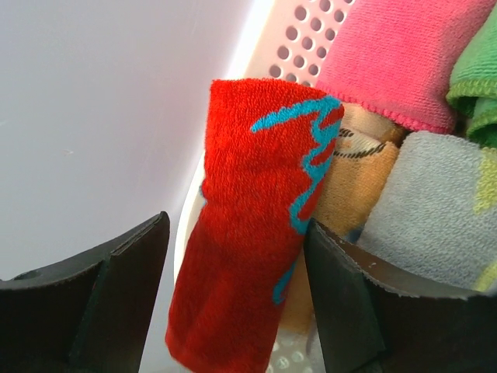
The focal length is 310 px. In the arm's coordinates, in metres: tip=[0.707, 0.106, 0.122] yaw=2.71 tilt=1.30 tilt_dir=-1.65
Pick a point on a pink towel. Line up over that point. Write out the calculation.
Pink towel: pixel (396, 50)
Where the gripper would land: (235, 224)
Error right in the picture: about 0.070 m
Error up in the picture: about 0.076 m
Picture right, in the arm's axes = (cos(yaw), sin(yaw)) = (cos(2.71), sin(2.71)) = (-0.908, 0.418)
Picture up, in the arm's axes = (-sin(yaw), cos(yaw)) = (-0.418, -0.908)
Move = error right * picture right + error up * picture up = 0.070 * (-0.908, 0.418) + 0.076 * (-0.418, -0.908) = (-0.095, -0.040) m
New position = tip + move = (0.707, 0.106) + (-0.095, -0.040) = (0.612, 0.066) m
Length of the move = sqrt((-0.095)^2 + (-0.040)^2) = 0.103 m
Lined up before moving (within 0.02 m)? 0.103 >= 0.02, so no
